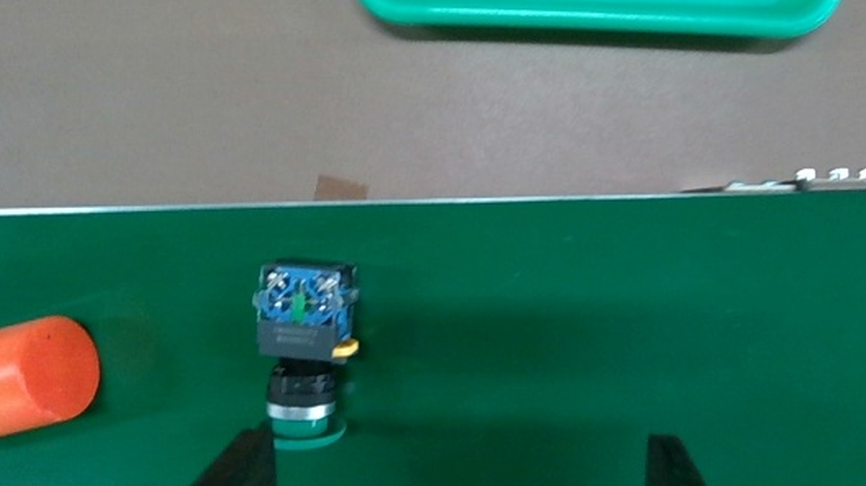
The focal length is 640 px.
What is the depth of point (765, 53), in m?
0.342
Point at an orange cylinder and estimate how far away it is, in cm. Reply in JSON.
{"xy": [40, 369], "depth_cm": 27.4}
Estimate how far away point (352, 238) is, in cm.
28.6
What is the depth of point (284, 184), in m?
0.357
